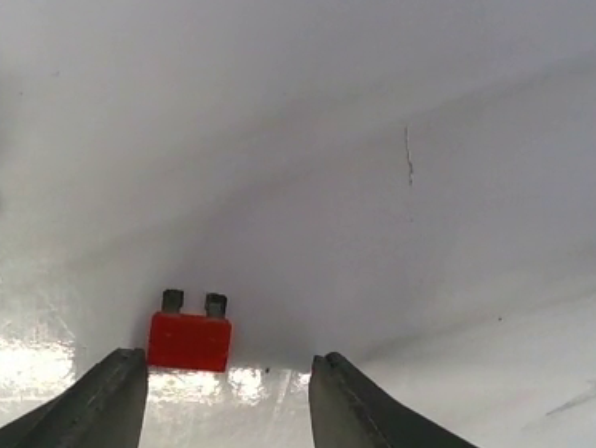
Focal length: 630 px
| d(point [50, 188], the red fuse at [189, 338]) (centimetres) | 4.5 |
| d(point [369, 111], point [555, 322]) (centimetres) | 7.2 |
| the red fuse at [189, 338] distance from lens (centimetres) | 14.2 |
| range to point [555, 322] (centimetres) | 16.1 |
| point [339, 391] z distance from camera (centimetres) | 11.6 |
